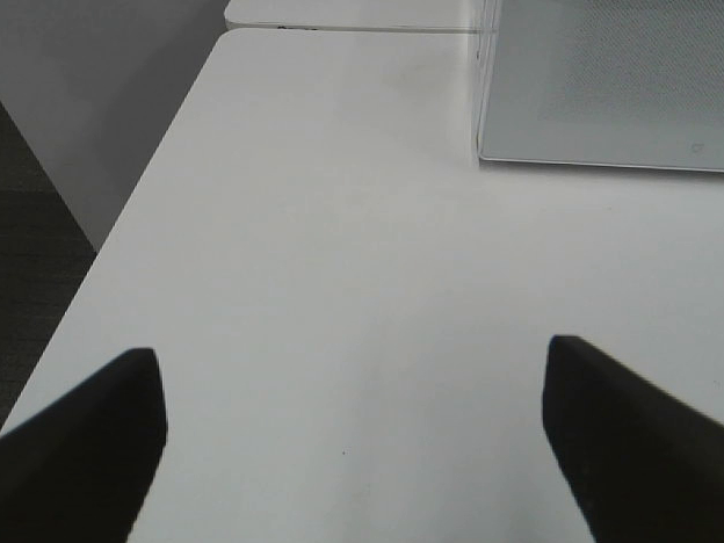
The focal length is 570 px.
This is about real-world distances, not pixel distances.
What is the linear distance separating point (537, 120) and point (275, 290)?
0.812ft

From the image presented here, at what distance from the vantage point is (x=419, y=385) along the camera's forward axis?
38.1 cm

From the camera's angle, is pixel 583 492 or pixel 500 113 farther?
pixel 500 113

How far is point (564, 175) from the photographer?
49.5cm

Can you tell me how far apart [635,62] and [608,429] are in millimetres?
388

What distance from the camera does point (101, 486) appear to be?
9.6cm

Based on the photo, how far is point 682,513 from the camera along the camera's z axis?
78 mm

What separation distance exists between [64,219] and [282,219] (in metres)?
1.406

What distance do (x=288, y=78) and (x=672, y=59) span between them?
0.374 m

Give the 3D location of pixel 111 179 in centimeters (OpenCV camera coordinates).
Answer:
(-46.7, -17.3, 106.6)

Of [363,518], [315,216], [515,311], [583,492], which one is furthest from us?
[315,216]

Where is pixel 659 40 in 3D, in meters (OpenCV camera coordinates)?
(0.205, -0.160, 0.393)

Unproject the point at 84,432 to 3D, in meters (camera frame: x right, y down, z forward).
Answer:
(-0.043, 0.025, 0.090)

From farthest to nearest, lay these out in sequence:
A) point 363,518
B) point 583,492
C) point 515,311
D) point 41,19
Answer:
point 41,19, point 515,311, point 363,518, point 583,492

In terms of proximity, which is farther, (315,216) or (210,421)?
(315,216)

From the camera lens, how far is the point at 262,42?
26.31 inches

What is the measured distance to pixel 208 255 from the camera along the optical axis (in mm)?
461

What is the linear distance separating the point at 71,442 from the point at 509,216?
1.389 feet

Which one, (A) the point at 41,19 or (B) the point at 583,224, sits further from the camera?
(A) the point at 41,19

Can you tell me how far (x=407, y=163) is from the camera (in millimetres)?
520

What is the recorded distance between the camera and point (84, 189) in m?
1.103

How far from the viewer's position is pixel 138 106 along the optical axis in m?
0.916

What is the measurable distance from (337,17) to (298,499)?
22.30 inches
